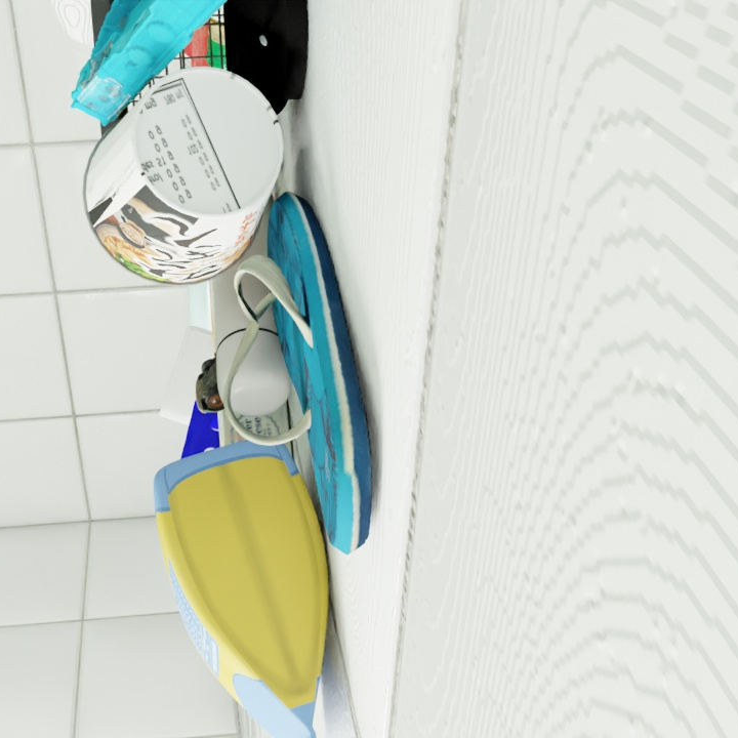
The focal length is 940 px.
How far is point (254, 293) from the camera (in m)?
0.679
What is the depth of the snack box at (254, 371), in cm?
84.1
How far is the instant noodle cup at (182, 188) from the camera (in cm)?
57.8
